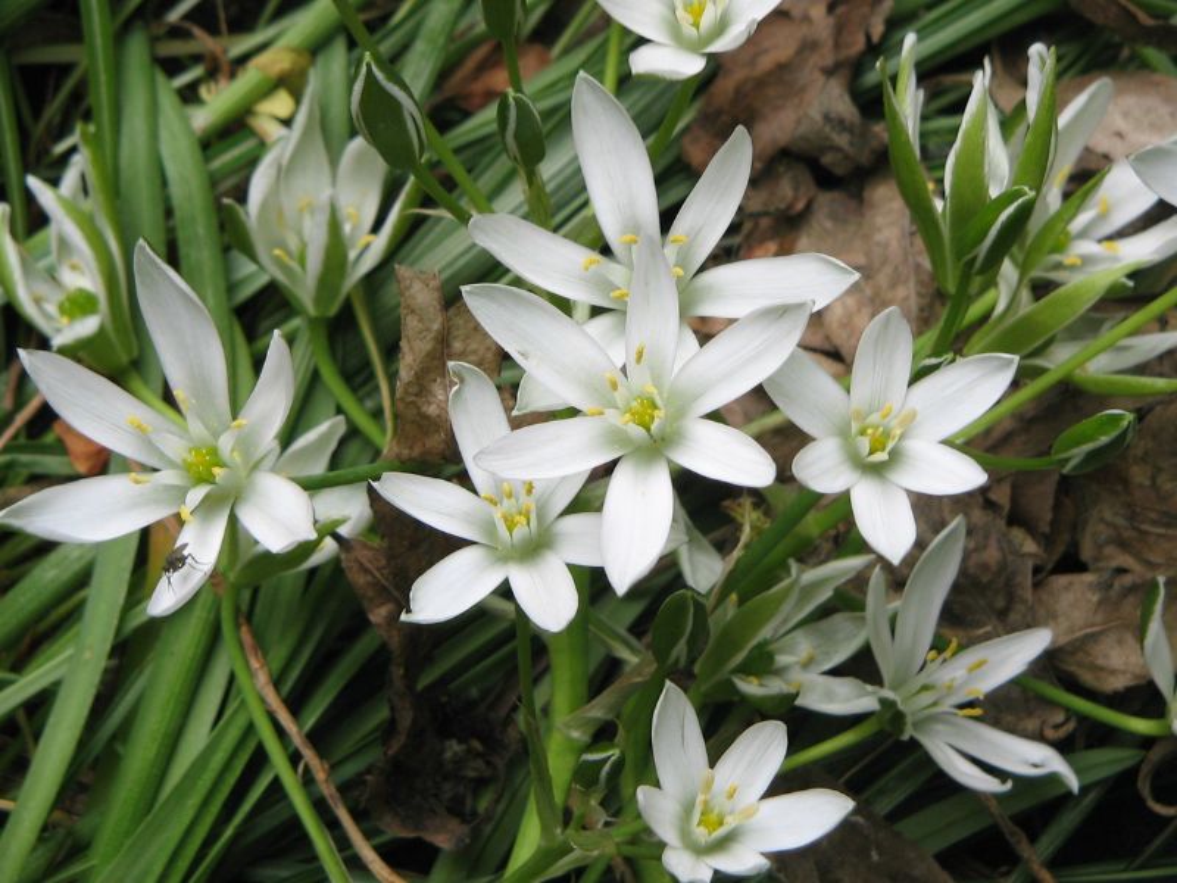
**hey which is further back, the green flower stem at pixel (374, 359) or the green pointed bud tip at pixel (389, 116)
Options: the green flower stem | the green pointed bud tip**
the green flower stem

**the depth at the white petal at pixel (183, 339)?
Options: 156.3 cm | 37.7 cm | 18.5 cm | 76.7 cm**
18.5 cm

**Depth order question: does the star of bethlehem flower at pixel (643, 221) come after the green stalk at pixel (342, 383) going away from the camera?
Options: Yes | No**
No

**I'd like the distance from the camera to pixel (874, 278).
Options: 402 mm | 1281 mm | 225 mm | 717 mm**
225 mm

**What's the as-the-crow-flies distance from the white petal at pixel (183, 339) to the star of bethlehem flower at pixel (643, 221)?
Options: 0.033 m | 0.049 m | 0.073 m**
0.049 m

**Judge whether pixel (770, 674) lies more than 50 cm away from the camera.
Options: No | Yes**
No

